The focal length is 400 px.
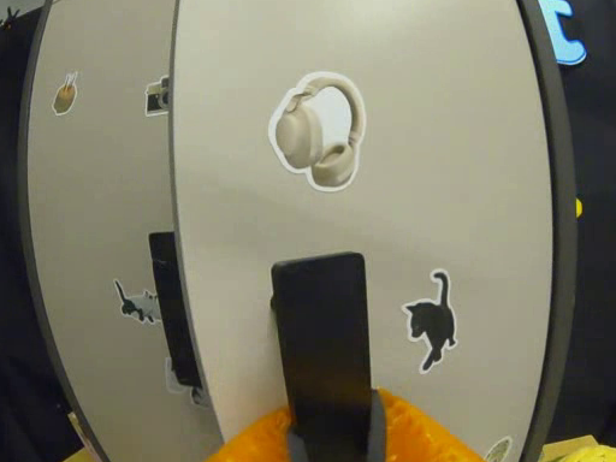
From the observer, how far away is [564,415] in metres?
0.633

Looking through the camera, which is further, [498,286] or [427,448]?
[498,286]

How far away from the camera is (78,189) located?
271 mm

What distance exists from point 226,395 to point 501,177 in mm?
156

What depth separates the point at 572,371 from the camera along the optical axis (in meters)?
0.628

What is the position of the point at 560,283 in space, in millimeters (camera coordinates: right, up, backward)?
(134, -33, -174)

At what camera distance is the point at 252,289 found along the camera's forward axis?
122mm

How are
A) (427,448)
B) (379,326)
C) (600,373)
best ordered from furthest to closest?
(600,373)
(379,326)
(427,448)

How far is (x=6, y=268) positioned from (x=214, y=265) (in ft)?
2.281

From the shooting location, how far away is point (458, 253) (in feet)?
0.506

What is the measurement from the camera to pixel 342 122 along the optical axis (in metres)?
0.129

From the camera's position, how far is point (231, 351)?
0.122 m

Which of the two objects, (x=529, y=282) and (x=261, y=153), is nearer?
(x=261, y=153)

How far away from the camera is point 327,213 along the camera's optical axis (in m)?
0.127

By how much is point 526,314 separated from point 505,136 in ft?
0.336

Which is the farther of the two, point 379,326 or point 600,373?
point 600,373

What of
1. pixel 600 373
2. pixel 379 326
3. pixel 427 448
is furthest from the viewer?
pixel 600 373

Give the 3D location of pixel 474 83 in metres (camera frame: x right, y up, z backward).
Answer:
(0.077, 0.078, -0.156)

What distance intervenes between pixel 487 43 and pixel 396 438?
7.87 inches

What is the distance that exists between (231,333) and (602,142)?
31.65 inches

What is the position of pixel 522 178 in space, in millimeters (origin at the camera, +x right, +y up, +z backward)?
(105, 29, -166)

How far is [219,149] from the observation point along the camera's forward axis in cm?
11.7

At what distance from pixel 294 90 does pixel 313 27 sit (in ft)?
0.103
